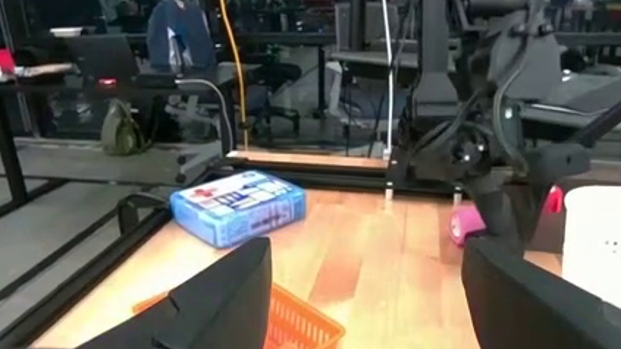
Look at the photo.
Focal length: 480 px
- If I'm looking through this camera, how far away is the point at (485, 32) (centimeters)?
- 48.0 cm
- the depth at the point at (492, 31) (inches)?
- 18.6 in
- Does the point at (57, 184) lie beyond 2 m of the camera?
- yep
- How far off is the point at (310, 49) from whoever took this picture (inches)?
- 134.8 in
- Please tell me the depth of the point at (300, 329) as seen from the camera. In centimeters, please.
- 43.9 cm
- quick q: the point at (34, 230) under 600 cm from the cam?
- yep
